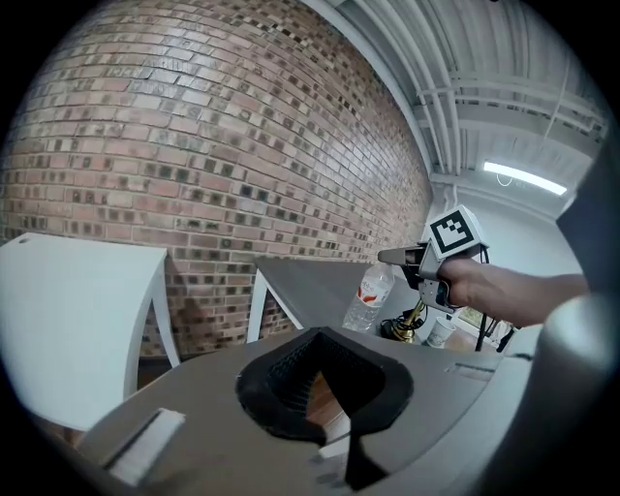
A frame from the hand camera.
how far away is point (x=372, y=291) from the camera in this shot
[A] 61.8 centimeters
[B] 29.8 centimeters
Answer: [B] 29.8 centimeters
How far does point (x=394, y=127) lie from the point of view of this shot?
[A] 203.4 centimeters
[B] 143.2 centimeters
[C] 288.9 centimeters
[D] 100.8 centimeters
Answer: [D] 100.8 centimeters
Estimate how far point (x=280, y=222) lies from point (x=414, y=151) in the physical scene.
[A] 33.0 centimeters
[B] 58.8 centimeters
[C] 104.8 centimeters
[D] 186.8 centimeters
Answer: [D] 186.8 centimeters
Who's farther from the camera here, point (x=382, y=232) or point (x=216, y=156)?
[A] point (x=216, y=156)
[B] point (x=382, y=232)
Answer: [B] point (x=382, y=232)
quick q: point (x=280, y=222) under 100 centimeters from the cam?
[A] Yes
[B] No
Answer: [A] Yes
